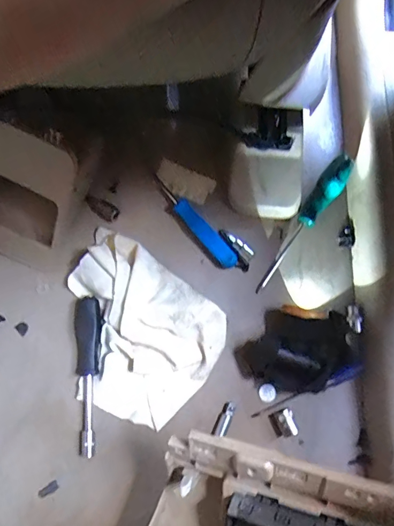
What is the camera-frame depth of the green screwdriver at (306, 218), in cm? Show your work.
Edge pixels: (348, 156), (257, 293)
Real span parallel to the image plane: about 18.8 cm
Apparent span = sqrt((348 - 257)^2 + (293 - 156)^2) = 164 px
Focal length: about 410 px
Depth = focal length * real span / apparent span = 410 * 18.8 / 164 = 47.0 cm
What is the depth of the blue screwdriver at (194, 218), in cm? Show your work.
Edge pixels: (155, 175), (234, 267)
Real span parallel to the image plane: about 14.2 cm
Apparent span = sqrt((234 - 155)^2 + (267 - 175)^2) = 121 px
Depth = focal length * real span / apparent span = 410 * 14.2 / 121 = 48.1 cm
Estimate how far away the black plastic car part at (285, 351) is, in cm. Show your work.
Edge pixels: (234, 351), (352, 351)
Real span parallel to the image plane: about 12.3 cm
Apparent span = 352 - 234 = 118 px
Depth = focal length * real span / apparent span = 410 * 12.3 / 118 = 42.7 cm
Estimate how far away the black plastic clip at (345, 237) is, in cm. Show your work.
Edge pixels: (348, 224), (348, 248)
Real span parallel to the image plane: about 2.9 cm
Apparent span = 248 - 224 = 24 px
Depth = focal length * real span / apparent span = 410 * 2.9 / 24 = 49.5 cm
